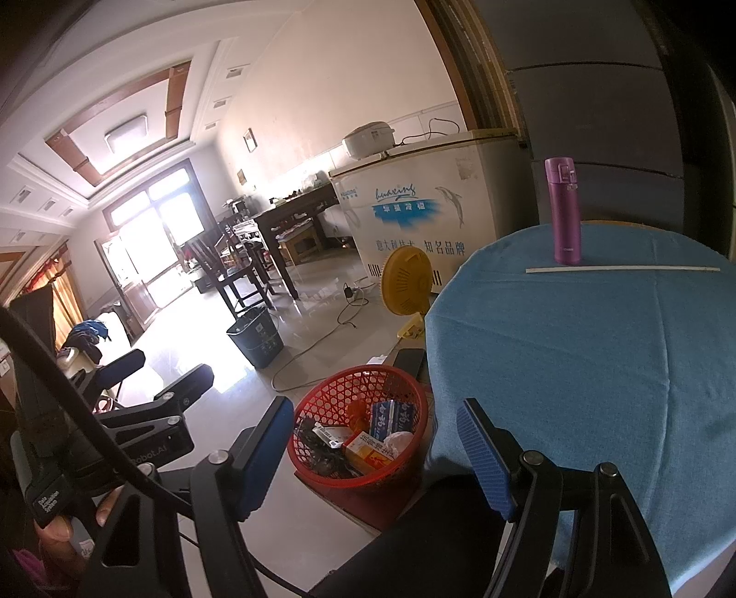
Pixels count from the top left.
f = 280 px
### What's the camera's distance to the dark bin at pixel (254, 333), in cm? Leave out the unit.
156

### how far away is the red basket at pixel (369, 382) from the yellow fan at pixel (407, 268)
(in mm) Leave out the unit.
843

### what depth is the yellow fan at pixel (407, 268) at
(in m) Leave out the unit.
1.26

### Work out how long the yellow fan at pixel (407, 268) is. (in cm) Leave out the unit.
46

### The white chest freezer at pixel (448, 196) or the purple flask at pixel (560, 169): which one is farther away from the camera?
white chest freezer

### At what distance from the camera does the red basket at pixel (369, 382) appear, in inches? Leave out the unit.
20

